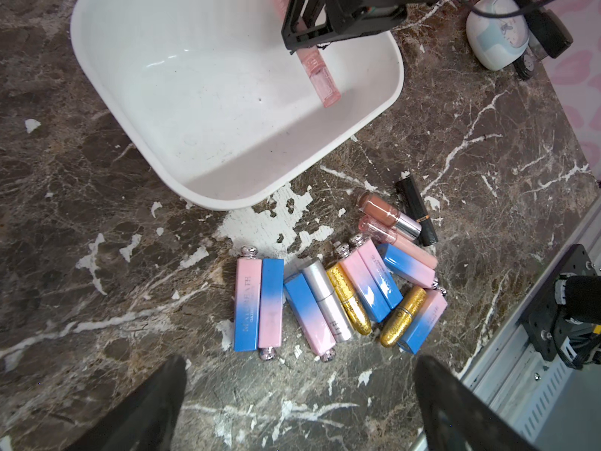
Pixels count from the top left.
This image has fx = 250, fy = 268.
For this image, determine the depth of the surface at (228,75). Report lengths in centimeters. The camera is 24 centimetres from the surface at (228,75).
Which is further off, the surface at (441,240) or the surface at (136,240)? The surface at (441,240) is more distant.
Looking at this photo, what's the depth of the surface at (224,287)? Report lengths in centimeters. About 22 centimetres from the camera.
Measure the surface at (136,240) to the surface at (228,75), straight line. Report lengths in centimeters. About 16 centimetres.
What depth would a depth sensor at the camera report for the surface at (315,282)? Report lengths in centimeters. 23 centimetres, roughly.
In the actual world, the surface at (224,287) is how far from the surface at (315,282)? Report lengths in centimeters. Around 8 centimetres.
In the actual world, the surface at (441,240) is how far from the surface at (239,396)? Report lengths in centimeters. Approximately 28 centimetres.
How far away does the surface at (100,112) sit from the point where this was shot? Report lengths in centimeters. I'd say 21 centimetres.
